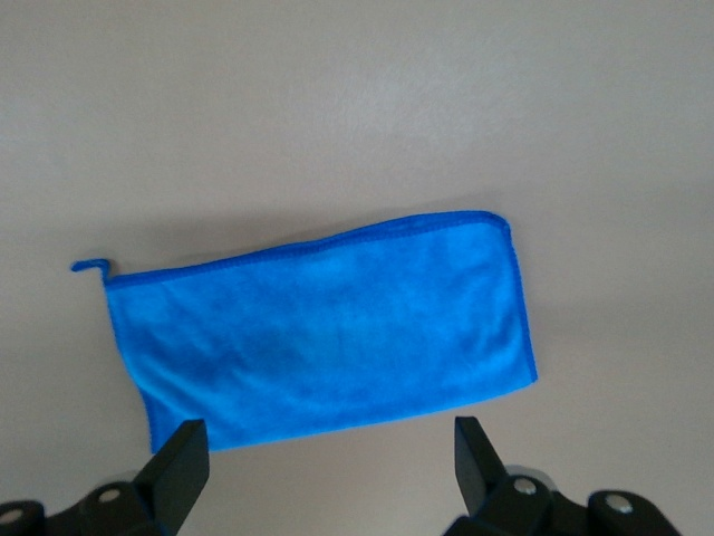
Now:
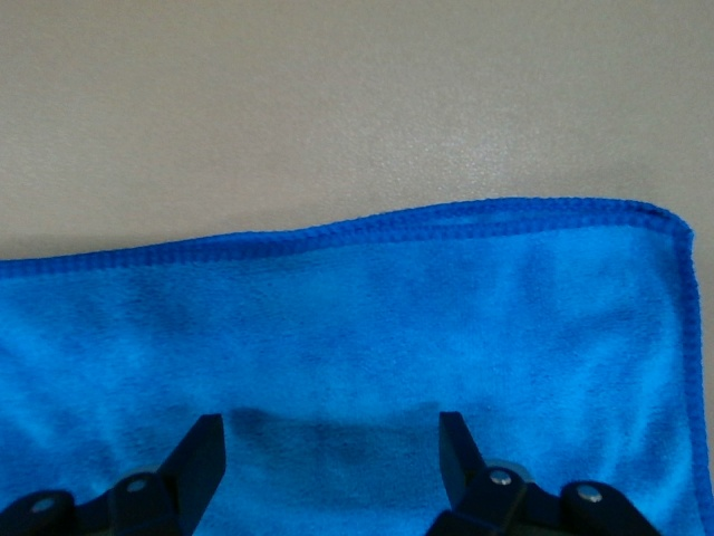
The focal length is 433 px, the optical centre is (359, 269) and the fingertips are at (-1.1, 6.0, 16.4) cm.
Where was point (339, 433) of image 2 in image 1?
[349, 335]
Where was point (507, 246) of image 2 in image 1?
[422, 238]
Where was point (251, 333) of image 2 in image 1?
[302, 291]
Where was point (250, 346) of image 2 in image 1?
[302, 298]
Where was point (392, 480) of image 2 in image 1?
[377, 356]
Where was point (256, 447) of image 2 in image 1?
[309, 346]
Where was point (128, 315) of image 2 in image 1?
[241, 289]
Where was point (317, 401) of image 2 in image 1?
[337, 321]
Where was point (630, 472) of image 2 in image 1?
[493, 342]
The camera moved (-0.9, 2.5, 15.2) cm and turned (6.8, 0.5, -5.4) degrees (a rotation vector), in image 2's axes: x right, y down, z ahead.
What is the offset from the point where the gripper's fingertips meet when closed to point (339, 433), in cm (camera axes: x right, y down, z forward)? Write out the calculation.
Match in image 1: (349, 335)
Lens distortion: small
With the camera's turn undone = (349, 335) rotated by (-6.8, -0.5, 5.4) degrees = (336, 387)
Disparity in y = 387 - 433 = -46 px
Pixels from centre = 387 - 269 = 118 px
Depth = (focal length * move down - pixels from centre * move ahead) / disparity = (433 * 2.5 - 118 * 15.2) / (-46) = (1082.5 - 1793.6) / (-46) = -711.1 / (-46) = 15.5 cm
Right of the camera = (x - centre x) * depth / focal length = (339 - 359) * 15.5 / 433 = -0.7 cm
Down from the camera = (y - centre y) * depth / focal length = (433 - 269) * 15.5 / 433 = 5.9 cm
Offset = (right, down, depth) - fingertips = (-0.7, 5.9, 15.5) - (-1.1, 6.0, 16.4) = (0.4, -0.1, -0.9) cm
Between the fingers? yes
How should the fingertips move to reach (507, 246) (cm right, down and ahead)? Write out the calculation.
Match in image 1: (422, 238)
Lens distortion: small
With the camera's turn undone = (422, 238) rotated by (-6.8, -0.5, 5.4) degrees = (418, 295)
Disparity in x = 418 - 507 = -89 px
Pixels from centre = 418 - 359 = 59 px
Depth = (focal length * move right - pixels from centre * move ahead) / disparity = (433 * (-0.9) - 59 * 15.2) / (-89) = (-389.7 - 896.8) / (-89) = -1286.5 / (-89) = 14.5 cm
Right of the camera = (x - centre x) * depth / focal length = (507 - 359) * 14.5 / 433 = 5.0 cm
Down from the camera = (y - centre y) * depth / focal length = (246 - 269) * 14.5 / 433 = -0.8 cm
Offset = (right, down, depth) - fingertips = (5.0, -0.8, 14.5) - (-1.1, 6.0, 16.4) = (6.1, -6.8, -1.9) cm
Between the fingers? no
